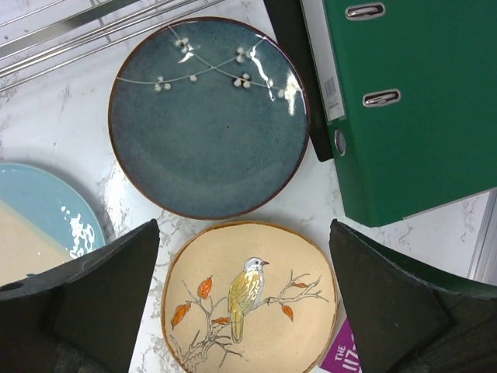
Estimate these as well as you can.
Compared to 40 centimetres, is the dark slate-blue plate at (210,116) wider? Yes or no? No.
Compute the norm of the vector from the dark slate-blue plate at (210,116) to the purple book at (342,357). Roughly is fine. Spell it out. Thirty-two centimetres.
